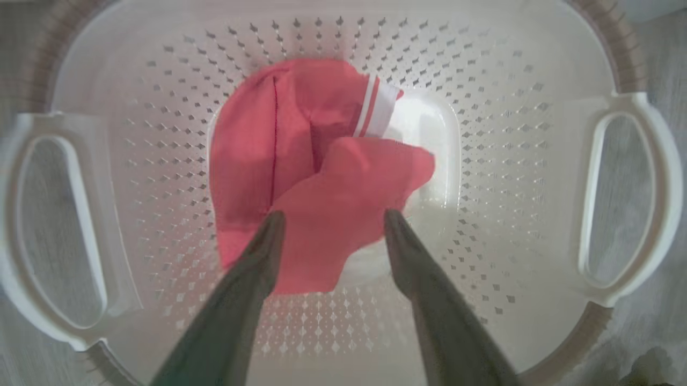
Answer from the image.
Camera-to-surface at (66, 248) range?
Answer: 7.0 in.
